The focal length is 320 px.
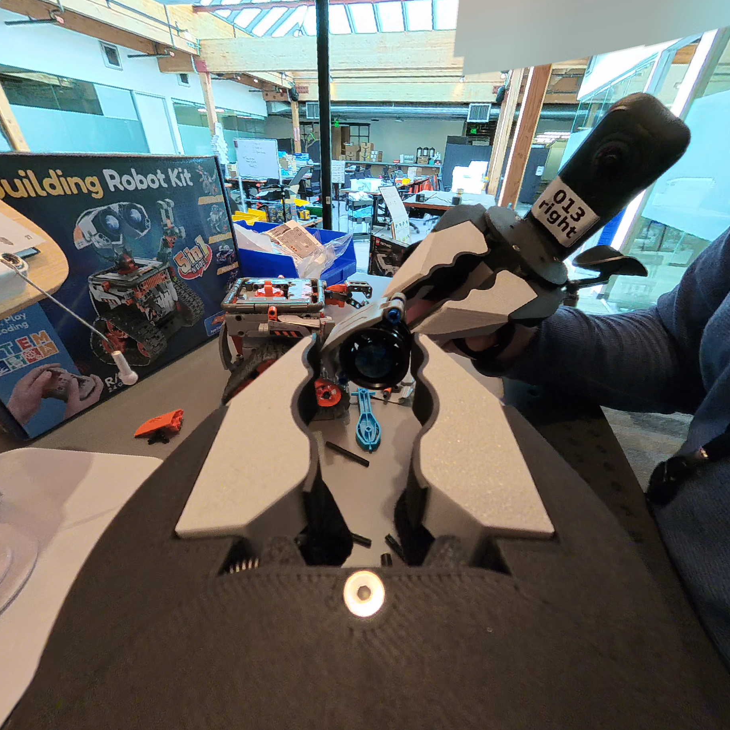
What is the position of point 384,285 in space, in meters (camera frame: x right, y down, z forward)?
(0.041, -0.176, 0.712)

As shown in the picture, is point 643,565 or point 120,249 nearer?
point 643,565

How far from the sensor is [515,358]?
0.296 metres

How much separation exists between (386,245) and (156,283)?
1761mm

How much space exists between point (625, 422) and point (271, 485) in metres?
2.445

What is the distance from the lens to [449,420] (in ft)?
0.284

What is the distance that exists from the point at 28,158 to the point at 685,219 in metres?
4.064

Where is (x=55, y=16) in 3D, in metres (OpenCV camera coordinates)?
(-4.231, -4.747, 4.482)

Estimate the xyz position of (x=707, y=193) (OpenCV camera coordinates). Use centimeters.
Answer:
(272.3, -136.8, 257.9)

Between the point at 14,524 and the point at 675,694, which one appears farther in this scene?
the point at 14,524

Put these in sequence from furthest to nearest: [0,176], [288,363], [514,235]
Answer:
[0,176] → [514,235] → [288,363]

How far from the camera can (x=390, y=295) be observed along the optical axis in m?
0.154

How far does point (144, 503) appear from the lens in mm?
66

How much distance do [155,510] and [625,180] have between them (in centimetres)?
25.8

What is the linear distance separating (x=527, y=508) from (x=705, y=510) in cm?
25.3

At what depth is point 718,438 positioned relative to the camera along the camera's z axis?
0.710 feet

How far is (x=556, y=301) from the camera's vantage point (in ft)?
0.667

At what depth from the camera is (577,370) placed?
0.303 metres

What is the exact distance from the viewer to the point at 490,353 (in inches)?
10.72

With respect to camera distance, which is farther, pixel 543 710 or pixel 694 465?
pixel 694 465

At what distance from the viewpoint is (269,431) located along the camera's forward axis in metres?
0.083

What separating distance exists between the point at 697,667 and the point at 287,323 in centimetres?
33.9

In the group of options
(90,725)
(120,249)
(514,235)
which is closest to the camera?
(90,725)
